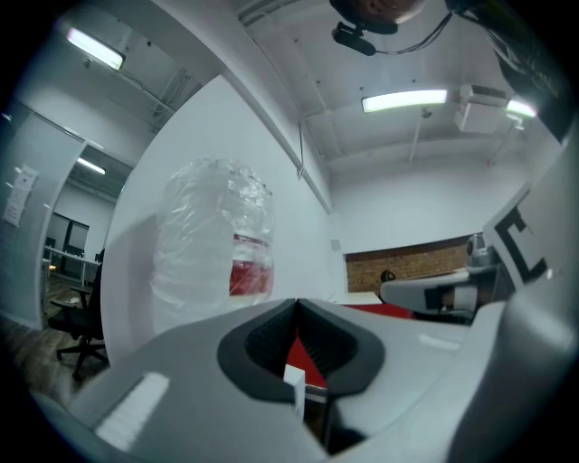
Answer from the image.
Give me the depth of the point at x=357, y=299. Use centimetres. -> Roughly 142.6 centimetres
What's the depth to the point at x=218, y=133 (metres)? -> Roughly 0.465 metres
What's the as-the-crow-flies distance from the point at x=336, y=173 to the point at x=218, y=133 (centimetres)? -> Roughly 239.1 centimetres
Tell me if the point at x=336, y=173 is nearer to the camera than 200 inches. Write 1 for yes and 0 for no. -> 1
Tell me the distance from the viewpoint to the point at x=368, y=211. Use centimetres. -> Roughly 203.4 centimetres
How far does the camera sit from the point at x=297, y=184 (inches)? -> Roughly 46.0 inches
